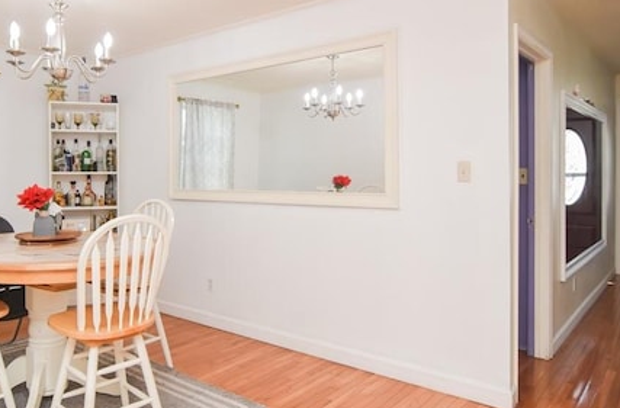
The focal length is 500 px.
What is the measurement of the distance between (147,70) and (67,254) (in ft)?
8.32

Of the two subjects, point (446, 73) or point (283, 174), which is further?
point (283, 174)

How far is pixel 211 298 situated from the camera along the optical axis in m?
4.02

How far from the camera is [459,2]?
110 inches

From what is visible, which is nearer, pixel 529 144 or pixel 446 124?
pixel 446 124

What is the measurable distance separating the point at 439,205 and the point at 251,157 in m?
1.48

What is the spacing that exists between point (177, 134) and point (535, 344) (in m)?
3.09

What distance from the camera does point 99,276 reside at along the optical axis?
207 centimetres

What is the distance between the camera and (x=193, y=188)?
413 centimetres

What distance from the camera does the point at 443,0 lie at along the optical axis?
2849mm

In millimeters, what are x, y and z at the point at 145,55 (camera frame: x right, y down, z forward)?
(-1499, -1352, 4440)

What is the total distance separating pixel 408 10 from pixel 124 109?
289cm

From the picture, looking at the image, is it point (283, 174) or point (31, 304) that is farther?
point (283, 174)

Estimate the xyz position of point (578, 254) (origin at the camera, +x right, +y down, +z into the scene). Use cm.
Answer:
(215, 41, 434)

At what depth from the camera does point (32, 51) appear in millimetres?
4321

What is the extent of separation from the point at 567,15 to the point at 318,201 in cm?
227

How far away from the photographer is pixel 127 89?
4.62 metres

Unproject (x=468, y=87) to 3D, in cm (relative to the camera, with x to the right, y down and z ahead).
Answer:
(84, -63, 279)

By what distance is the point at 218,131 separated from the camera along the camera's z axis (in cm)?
399

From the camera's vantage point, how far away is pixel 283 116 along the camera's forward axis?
3.61 meters

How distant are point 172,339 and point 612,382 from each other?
2802mm
